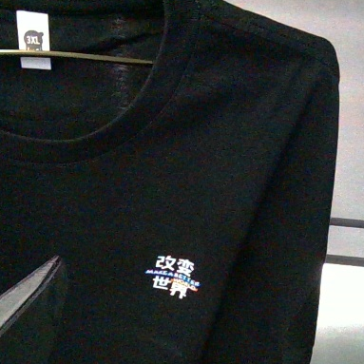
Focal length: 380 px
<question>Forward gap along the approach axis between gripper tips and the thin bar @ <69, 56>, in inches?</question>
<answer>6.5</answer>
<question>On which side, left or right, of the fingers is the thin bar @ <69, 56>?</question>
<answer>left</answer>
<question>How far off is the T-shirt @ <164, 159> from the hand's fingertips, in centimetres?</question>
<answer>15.8</answer>
